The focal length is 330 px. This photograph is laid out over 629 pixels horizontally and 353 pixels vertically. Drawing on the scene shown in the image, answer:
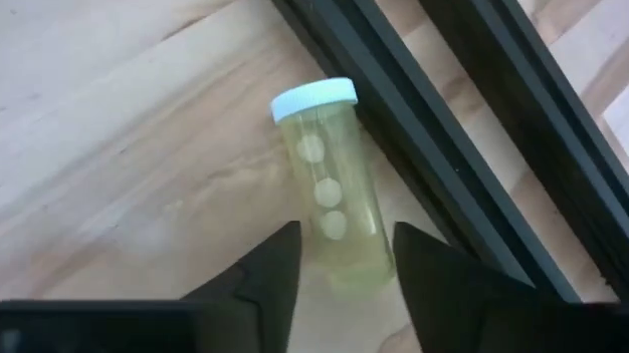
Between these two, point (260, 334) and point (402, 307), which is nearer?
point (260, 334)

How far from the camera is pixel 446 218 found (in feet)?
0.387

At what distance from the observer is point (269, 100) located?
0.110 metres

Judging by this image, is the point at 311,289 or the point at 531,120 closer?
the point at 311,289

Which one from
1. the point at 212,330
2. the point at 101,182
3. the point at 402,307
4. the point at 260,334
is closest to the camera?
the point at 212,330

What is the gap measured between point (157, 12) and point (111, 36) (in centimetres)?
1.6

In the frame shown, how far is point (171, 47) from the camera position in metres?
0.103

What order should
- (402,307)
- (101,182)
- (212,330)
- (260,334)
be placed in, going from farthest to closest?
(402,307), (101,182), (260,334), (212,330)

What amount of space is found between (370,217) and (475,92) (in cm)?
7.7

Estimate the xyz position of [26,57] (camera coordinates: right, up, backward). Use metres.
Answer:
(-0.081, 0.034, -0.092)

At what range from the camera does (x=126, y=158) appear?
9.7cm

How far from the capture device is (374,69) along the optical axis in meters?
0.105

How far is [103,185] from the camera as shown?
3.72 inches

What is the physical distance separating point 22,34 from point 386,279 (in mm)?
128

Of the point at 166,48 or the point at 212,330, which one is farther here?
the point at 166,48

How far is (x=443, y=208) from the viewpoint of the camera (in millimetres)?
116

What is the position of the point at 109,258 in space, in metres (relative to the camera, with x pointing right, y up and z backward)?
(-0.059, -0.023, -0.093)

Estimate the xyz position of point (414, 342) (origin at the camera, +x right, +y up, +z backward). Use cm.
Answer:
(3.6, -6.0, -11.7)

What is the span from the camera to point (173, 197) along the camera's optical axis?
0.326 ft

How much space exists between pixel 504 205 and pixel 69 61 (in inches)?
5.91

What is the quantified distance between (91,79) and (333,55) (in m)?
0.074

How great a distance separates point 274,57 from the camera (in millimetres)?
112

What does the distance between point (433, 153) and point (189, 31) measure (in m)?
0.089
